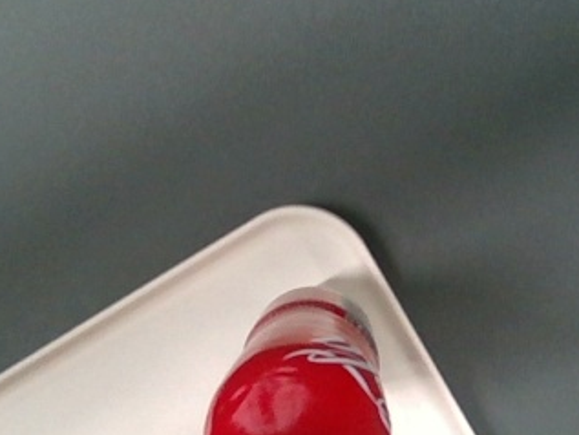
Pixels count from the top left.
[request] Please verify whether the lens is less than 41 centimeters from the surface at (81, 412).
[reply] yes
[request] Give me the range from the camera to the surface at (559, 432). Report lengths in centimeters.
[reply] 28.9 centimeters, roughly.
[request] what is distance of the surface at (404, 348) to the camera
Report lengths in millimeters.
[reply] Close to 297 millimeters.
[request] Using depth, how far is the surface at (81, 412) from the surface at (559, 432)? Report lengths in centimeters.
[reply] Just about 21.1 centimeters.
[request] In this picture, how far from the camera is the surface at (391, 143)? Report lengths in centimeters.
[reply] About 30.5 centimeters.
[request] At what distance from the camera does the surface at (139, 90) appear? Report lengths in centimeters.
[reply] I'd say 31.9 centimeters.
